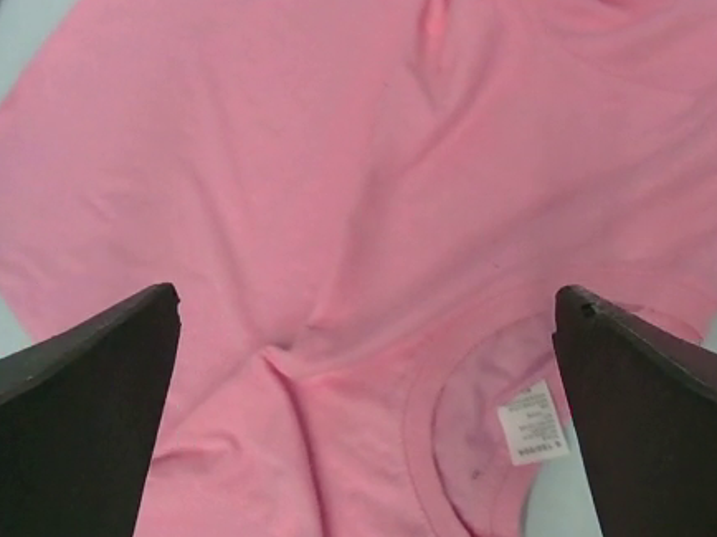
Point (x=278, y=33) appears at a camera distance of 48.1 cm.
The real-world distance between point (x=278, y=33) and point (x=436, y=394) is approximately 29.1 cm.
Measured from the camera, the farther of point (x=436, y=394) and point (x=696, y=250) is point (x=436, y=394).
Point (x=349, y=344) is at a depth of 40.7 cm.
